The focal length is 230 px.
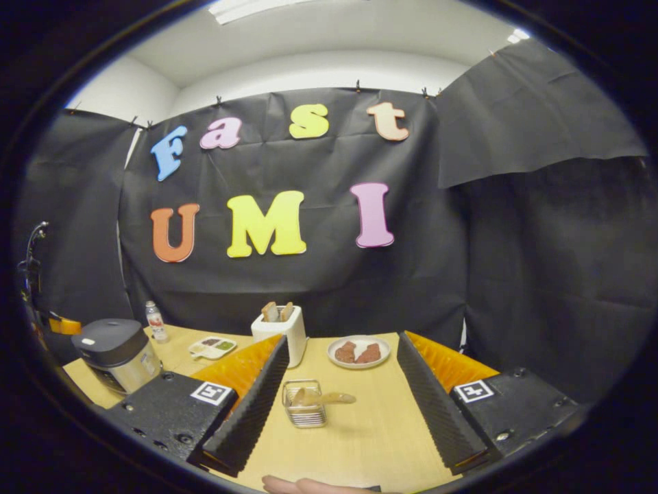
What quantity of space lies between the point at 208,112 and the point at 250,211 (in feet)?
2.477

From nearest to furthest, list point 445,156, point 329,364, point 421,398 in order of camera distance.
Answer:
1. point 421,398
2. point 329,364
3. point 445,156

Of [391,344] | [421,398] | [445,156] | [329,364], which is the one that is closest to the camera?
[421,398]

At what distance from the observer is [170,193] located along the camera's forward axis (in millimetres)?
856

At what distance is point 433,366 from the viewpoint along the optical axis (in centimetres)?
9.1

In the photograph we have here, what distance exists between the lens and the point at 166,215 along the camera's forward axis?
850 mm

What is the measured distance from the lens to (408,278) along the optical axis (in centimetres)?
88.4

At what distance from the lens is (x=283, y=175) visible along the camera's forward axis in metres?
0.903

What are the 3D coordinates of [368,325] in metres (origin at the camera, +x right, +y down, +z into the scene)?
(0.169, 0.386, 0.892)

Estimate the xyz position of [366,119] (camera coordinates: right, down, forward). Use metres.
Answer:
(0.172, -0.700, 0.891)

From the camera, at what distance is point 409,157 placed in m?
0.861

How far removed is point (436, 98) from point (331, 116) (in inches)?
24.35

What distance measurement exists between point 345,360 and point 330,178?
782 mm

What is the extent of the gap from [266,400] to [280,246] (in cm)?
83.2

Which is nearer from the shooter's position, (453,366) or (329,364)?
(453,366)

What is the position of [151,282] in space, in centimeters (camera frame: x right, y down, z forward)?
(-90.0, 19.3, 83.0)

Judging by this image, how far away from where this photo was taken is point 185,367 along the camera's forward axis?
1.550 ft

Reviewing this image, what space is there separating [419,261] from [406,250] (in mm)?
78

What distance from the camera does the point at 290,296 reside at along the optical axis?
0.876 metres

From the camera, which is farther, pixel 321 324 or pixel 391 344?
pixel 321 324

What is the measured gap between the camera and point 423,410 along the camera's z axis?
0.244 feet

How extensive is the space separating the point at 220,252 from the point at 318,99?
3.176 feet
